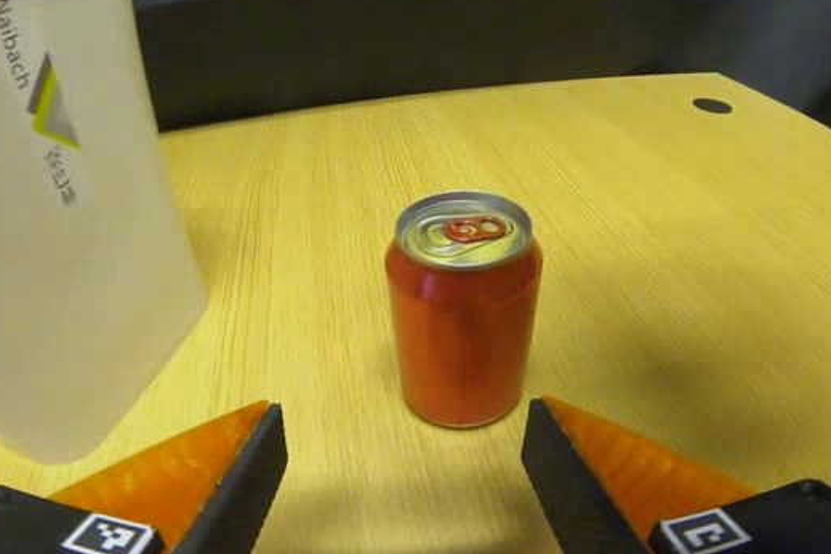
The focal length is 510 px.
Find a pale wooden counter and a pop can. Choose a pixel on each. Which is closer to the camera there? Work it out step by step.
Pale wooden counter: pixel (767, 260), depth ≈ 32.1 cm
Pop can: pixel (463, 308), depth ≈ 17.6 cm
Comparison: 17.6 < 32.1
Closer to the camera: pop can
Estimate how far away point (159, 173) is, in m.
0.257
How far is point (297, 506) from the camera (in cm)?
18.7
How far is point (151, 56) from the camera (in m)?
0.493
